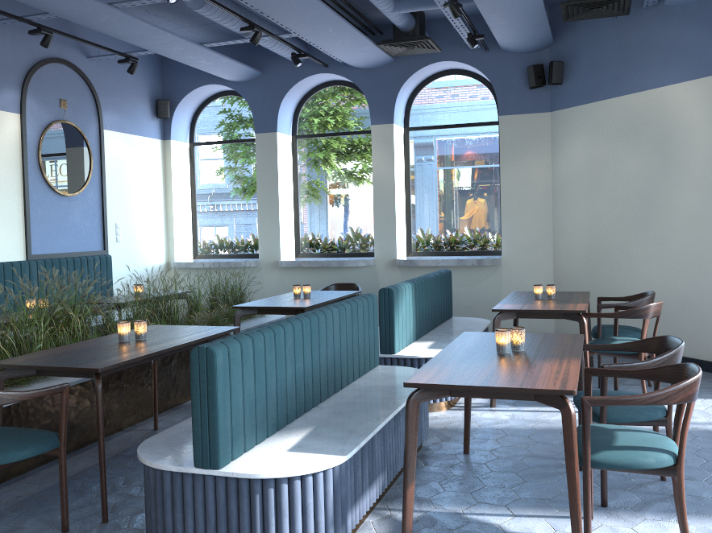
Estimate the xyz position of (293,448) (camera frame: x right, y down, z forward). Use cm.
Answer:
(-27, 80, 315)

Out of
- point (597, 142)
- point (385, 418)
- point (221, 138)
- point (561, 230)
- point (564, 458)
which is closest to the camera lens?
point (385, 418)

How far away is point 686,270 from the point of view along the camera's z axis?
6686 mm

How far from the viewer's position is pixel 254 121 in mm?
9447

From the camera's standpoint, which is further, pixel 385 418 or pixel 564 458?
pixel 564 458

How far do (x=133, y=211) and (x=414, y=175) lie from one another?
3667 mm

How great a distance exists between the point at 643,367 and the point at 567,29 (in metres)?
5.51

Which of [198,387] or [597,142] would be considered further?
[597,142]

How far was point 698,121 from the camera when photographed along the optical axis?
21.3 ft

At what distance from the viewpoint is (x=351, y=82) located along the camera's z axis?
31.1 feet

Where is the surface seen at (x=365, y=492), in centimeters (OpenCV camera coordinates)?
(5, 106, 336)

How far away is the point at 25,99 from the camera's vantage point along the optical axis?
7490 mm

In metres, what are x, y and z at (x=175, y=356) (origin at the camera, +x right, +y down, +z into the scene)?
(-1.45, 0.72, 5.76)

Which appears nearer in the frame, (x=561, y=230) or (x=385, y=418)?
(x=385, y=418)

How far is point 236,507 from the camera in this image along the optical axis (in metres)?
2.91

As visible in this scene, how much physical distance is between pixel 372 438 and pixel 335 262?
5.50m

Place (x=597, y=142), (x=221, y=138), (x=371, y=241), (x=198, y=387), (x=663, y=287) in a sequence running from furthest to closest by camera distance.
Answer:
(x=221, y=138), (x=371, y=241), (x=597, y=142), (x=663, y=287), (x=198, y=387)

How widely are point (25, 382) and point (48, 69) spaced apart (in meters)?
4.54

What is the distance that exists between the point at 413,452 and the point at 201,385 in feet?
3.03

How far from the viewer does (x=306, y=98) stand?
9702 mm

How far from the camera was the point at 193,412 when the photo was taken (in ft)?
9.56

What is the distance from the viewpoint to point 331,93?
9598mm

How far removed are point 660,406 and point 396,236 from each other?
5498 mm
